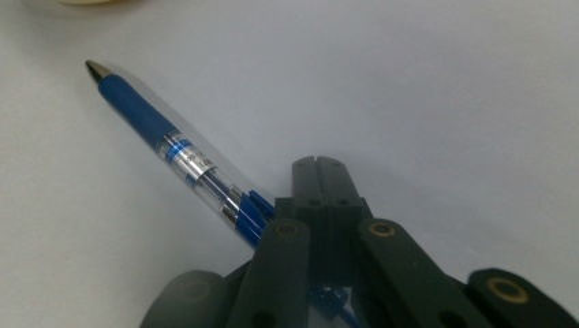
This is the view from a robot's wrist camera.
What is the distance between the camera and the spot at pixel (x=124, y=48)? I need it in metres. 0.134 metres
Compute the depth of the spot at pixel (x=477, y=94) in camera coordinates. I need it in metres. 0.120 metres
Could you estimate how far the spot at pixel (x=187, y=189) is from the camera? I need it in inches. 4.5 inches
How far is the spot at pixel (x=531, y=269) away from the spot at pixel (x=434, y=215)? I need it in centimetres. 3.6 centimetres
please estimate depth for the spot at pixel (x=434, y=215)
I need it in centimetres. 10.9 centimetres
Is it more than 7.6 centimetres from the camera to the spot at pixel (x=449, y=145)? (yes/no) yes
